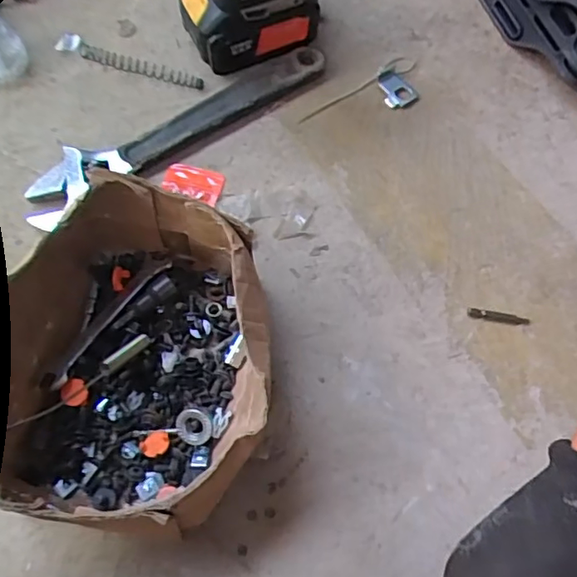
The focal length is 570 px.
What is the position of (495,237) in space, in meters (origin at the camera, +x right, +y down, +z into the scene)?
(0.175, -0.043, 0.477)

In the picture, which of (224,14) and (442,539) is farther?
(224,14)

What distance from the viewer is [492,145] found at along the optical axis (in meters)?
0.525

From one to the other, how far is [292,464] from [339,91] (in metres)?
0.340

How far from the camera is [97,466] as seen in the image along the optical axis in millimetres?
395

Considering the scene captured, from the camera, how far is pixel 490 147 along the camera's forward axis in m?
0.525

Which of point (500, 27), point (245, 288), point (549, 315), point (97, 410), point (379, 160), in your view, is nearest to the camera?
point (245, 288)

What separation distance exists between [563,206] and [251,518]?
1.213 feet

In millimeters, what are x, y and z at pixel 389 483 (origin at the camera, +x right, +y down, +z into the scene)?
(72, 139, 404)

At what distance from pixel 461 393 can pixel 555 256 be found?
0.150 m

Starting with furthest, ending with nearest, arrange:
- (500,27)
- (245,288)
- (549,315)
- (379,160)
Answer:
(500,27)
(379,160)
(549,315)
(245,288)

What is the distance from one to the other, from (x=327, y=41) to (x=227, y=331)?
30.8cm

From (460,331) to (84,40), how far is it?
0.441 m

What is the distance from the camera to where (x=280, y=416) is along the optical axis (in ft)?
1.357

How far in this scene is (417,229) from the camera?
481 mm

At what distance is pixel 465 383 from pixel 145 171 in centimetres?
31.3

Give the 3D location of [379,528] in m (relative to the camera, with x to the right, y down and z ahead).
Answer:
(0.063, 0.166, 0.393)

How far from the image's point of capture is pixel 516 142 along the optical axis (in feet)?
1.732

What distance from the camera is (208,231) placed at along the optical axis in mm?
391

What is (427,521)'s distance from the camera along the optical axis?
1.288 feet

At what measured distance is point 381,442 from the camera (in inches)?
16.36

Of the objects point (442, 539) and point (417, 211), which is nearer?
point (442, 539)

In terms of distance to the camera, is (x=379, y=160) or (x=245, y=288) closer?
(x=245, y=288)
